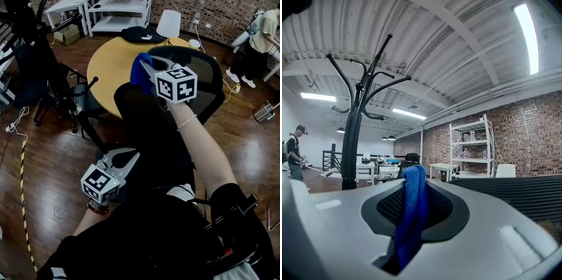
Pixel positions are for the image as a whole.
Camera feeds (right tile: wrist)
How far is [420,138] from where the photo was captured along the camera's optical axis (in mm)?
4647

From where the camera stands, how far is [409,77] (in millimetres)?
288

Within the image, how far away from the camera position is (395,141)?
5198 mm

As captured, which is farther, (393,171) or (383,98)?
(383,98)

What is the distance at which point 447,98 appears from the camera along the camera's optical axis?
2659 millimetres

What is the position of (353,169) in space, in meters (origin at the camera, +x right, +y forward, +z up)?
(-0.239, 0.227, -0.107)

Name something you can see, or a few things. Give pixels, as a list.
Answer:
- cloth (414,214)

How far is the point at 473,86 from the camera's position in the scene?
1.919 metres

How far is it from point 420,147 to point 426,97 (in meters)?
2.933

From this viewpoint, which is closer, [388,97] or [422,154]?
[388,97]

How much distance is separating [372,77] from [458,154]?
2900 millimetres

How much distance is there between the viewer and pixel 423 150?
4.451 m

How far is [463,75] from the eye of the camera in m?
1.627

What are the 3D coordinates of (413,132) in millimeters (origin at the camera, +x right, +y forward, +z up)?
(-563, 5122, 464)

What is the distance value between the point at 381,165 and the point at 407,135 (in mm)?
3069

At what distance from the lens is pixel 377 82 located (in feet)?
4.826

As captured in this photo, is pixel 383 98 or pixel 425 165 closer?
pixel 383 98

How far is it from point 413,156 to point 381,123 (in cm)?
362.7
